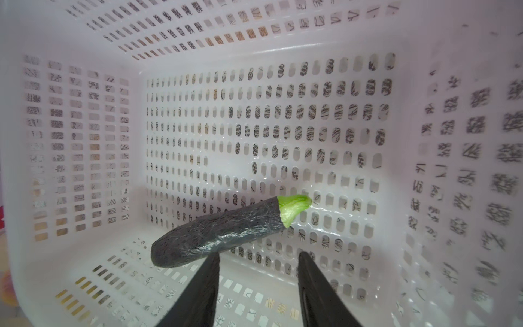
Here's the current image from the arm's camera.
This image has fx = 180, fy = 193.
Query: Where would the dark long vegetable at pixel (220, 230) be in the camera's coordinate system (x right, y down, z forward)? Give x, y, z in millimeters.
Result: -32, 57, 154
